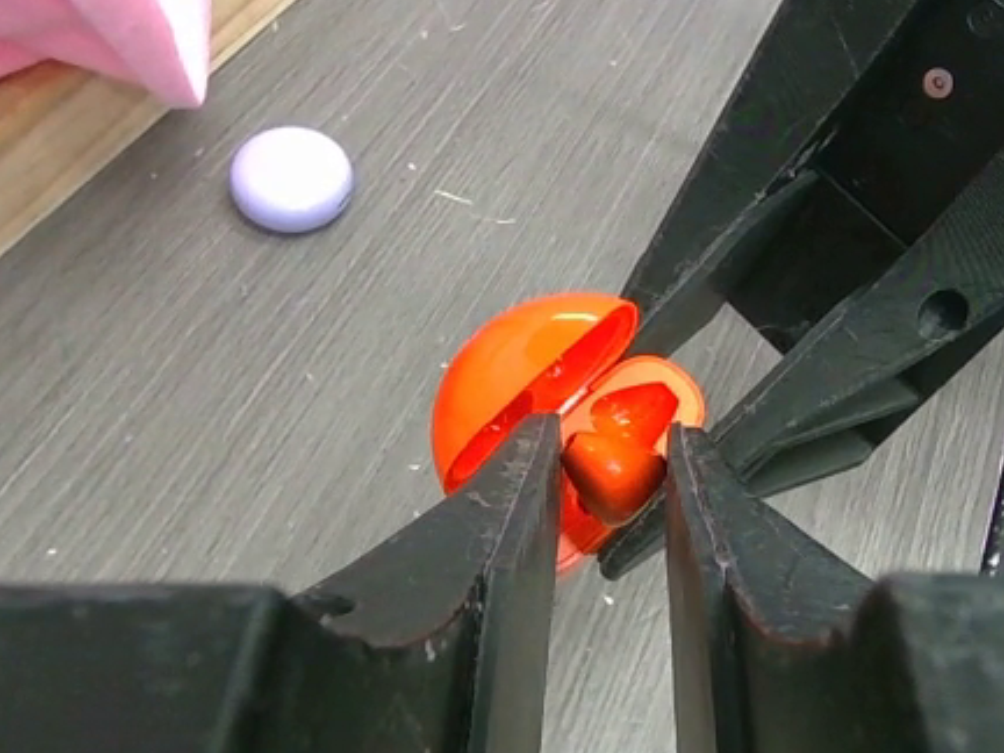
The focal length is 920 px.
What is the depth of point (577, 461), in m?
0.15
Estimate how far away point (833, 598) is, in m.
0.08
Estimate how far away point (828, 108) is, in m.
0.17
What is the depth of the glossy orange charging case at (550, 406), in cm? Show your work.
True size ≈ 3.7 cm
Endpoints: (470, 341), (634, 475)
Size in pixels = √((634 − 470)² + (475 − 341)²) = 212 px
Depth = focal length × true size ÷ size in pixels = 920 × 3.7 ÷ 212 = 16.1 cm
